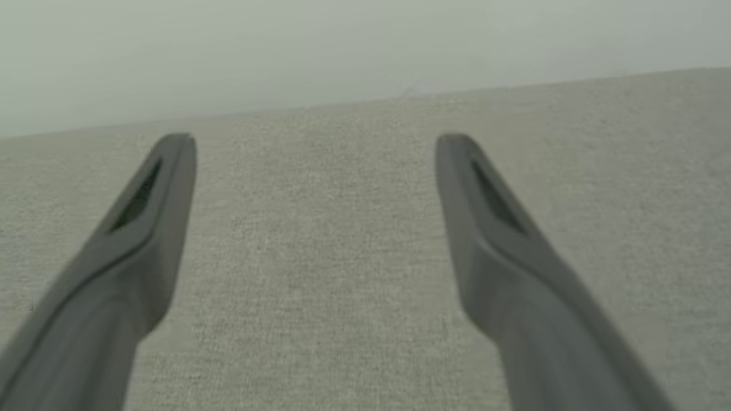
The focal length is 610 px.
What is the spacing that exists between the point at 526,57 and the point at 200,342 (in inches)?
19.29

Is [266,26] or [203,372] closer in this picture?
[203,372]

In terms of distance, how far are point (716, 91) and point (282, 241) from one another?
0.332m

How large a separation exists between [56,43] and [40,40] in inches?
0.76

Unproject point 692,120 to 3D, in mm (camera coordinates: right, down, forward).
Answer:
(216, -57, 413)

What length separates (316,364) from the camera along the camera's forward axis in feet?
0.911

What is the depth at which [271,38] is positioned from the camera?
2.078 ft

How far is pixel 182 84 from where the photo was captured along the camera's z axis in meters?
0.669

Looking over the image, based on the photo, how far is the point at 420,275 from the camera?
1.025ft

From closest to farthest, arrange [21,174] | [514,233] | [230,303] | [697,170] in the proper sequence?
[514,233] → [230,303] → [697,170] → [21,174]

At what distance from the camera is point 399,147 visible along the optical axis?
0.410m

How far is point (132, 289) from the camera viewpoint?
0.081 metres

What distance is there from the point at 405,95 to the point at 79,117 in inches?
15.49

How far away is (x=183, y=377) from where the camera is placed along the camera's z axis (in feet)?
0.914

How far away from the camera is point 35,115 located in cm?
69.6

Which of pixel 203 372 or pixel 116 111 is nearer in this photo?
pixel 203 372

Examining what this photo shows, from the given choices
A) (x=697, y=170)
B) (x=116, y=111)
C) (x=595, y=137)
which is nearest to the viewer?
(x=697, y=170)

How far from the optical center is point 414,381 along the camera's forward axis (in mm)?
268

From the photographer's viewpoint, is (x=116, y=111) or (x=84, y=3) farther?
(x=116, y=111)

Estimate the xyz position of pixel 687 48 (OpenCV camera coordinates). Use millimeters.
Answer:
(337, -165, 643)

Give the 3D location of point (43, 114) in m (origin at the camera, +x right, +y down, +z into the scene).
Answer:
(-0.393, -0.110, 0.695)

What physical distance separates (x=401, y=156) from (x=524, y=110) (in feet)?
0.346

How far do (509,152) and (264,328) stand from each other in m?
0.193
